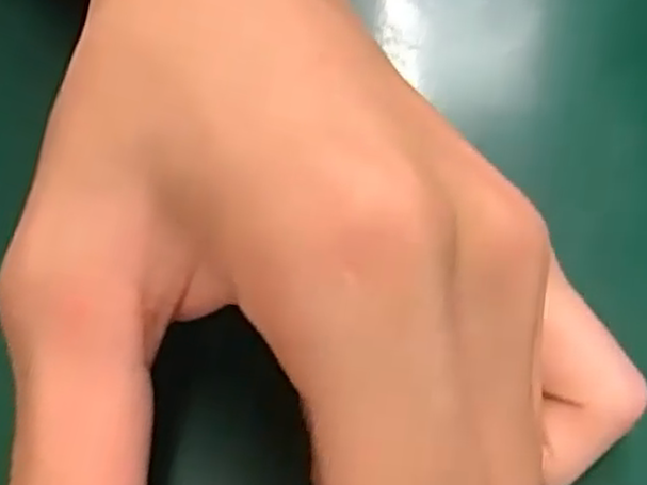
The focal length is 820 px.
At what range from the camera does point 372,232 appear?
101 mm

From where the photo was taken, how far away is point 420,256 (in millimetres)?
102

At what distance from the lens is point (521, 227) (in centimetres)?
11.8

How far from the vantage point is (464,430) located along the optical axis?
10.1 cm

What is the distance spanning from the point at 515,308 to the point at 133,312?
57 millimetres

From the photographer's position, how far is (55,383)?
123 mm

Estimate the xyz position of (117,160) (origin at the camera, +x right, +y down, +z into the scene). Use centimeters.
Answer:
(-3.2, -1.3, 13.0)

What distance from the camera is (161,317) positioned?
13.2cm

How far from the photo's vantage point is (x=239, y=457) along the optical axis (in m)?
0.166

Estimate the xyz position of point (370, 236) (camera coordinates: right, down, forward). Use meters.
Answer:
(0.006, -0.001, 0.101)

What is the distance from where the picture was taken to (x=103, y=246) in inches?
5.05

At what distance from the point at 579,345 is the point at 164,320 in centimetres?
7.4

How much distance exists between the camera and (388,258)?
0.100 metres

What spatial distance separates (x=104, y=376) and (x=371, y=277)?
4.9 centimetres

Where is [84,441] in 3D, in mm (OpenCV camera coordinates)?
(-34, 28, 122)

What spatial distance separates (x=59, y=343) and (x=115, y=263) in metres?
0.014
